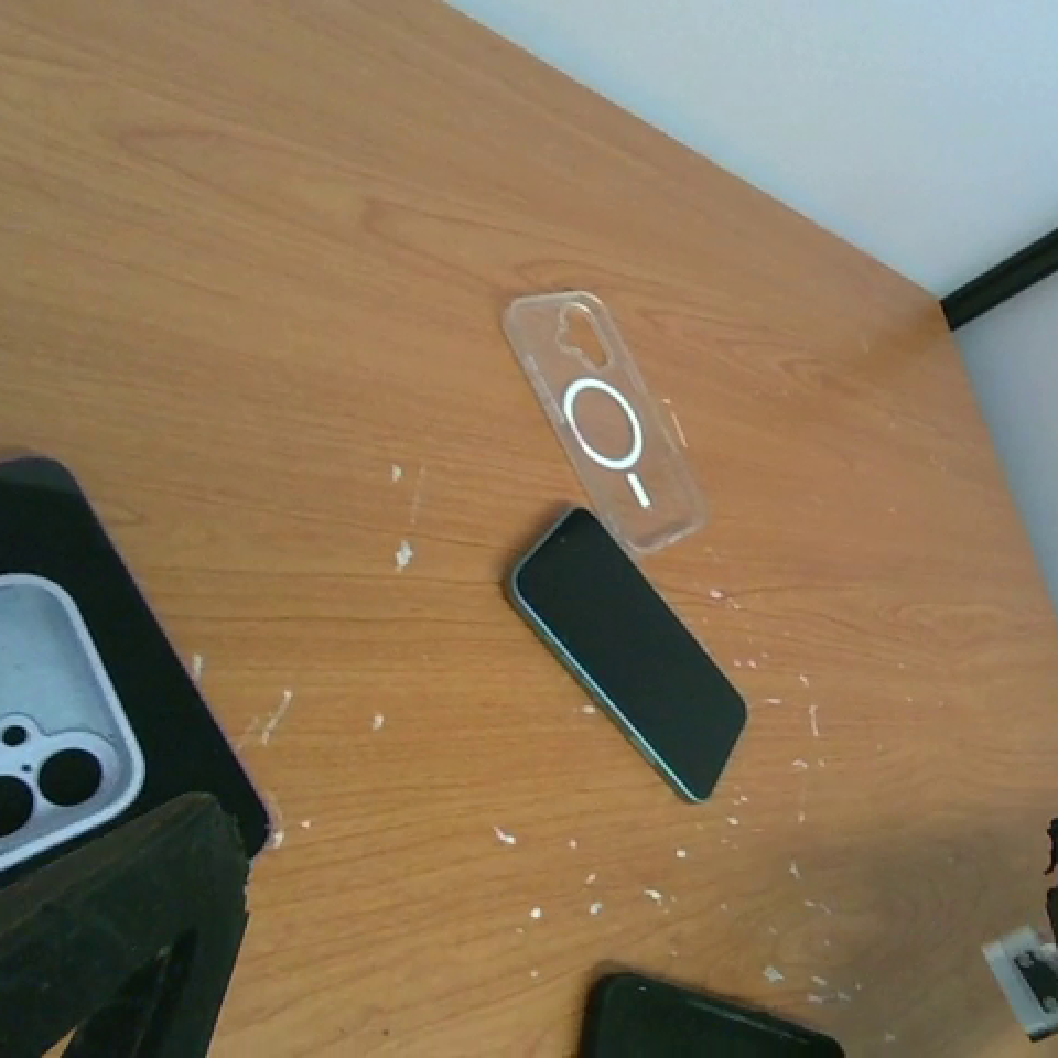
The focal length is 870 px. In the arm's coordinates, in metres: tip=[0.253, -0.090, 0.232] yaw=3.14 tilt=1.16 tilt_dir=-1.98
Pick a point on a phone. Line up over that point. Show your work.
Phone: pixel (585, 596)
Going straight down, the gripper lands at: (106, 982)
Offset right in the picture ≈ 0.155 m
Offset up in the picture ≈ 0.172 m
Picture right, in the arm's axes = (cos(yaw), sin(yaw)) = (cos(3.14), sin(3.14)) = (-1.000, 0.002)
Picture up, in the arm's axes = (-sin(yaw), cos(yaw)) = (-0.002, -1.000)
Move = offset right × picture right + offset up × picture up = 0.155 × (-1.000, 0.002) + 0.172 × (-0.002, -1.000) = (-0.155, -0.172) m
Goal = tip + move = (0.253, -0.090) + (-0.155, -0.172) = (0.098, -0.262) m
Length of the move = √((-0.155)² + (-0.172)²) = 0.232 m
Already lined up (within 0.02 m)? 0.232 ≥ 0.02, so no
